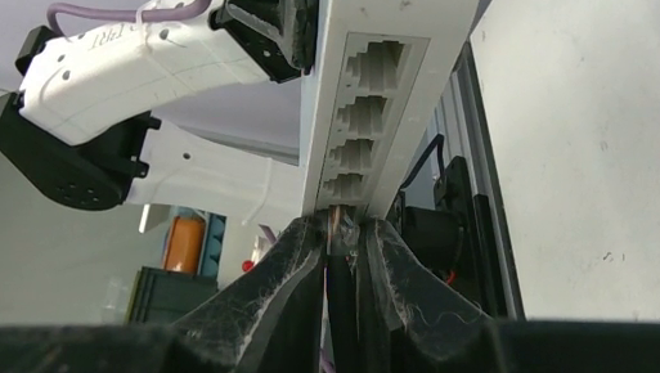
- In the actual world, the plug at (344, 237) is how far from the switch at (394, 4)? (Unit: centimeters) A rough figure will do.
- Looks like 7 centimeters.
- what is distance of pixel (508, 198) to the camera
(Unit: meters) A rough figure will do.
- The depth is 0.53 meters.
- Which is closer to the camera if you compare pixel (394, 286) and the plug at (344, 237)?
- Pretty sure it's pixel (394, 286).
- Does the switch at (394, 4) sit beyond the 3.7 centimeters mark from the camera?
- Yep.
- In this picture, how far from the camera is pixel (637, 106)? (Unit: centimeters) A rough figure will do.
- Maybe 38 centimeters.
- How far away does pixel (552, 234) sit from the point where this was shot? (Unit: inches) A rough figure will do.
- 18 inches, roughly.
